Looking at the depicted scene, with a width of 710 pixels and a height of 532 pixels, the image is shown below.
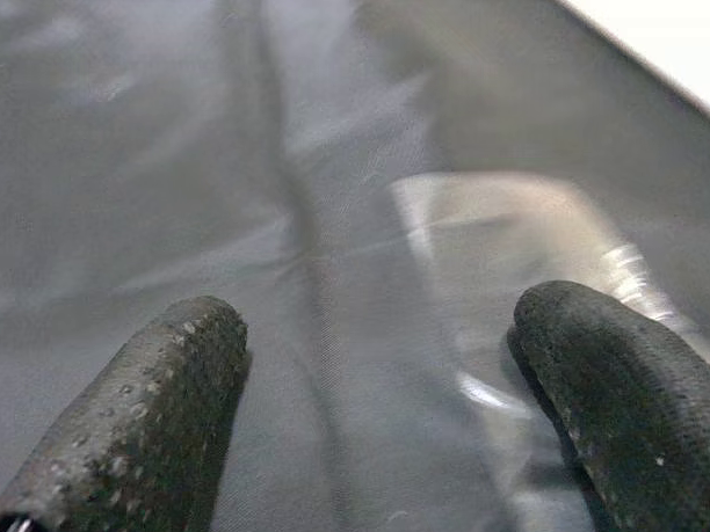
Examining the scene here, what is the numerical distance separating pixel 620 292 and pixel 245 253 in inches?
4.04

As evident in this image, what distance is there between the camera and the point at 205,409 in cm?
7.8

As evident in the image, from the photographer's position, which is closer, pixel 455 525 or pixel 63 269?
pixel 455 525

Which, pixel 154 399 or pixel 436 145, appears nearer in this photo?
pixel 154 399

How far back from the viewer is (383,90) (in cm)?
19.7

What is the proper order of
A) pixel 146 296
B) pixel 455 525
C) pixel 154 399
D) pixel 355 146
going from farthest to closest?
pixel 355 146 → pixel 146 296 → pixel 455 525 → pixel 154 399

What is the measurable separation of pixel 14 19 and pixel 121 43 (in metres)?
0.052

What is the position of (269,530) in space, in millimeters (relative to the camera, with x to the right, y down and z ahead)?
(-15, 47, 84)

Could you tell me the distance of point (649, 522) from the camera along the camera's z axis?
65 millimetres

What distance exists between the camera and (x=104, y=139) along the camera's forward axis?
0.161 metres

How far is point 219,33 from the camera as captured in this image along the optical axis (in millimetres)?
221

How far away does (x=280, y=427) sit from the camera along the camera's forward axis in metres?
0.098

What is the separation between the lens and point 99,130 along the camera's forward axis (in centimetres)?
16.5

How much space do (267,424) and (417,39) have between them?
0.667ft

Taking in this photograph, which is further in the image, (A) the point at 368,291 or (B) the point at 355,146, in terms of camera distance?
(B) the point at 355,146

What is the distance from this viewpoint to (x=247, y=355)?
109mm

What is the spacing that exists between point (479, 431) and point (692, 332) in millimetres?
67

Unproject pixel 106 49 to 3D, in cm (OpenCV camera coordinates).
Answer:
(-10.8, -9.4, 20.4)

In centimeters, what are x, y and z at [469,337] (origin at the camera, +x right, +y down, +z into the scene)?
(2.8, 1.7, 11.4)

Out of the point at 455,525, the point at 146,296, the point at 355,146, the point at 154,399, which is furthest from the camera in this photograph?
the point at 355,146

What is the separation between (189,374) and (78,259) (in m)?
0.071

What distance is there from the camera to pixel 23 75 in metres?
0.184

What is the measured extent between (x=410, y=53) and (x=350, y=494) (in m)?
0.198
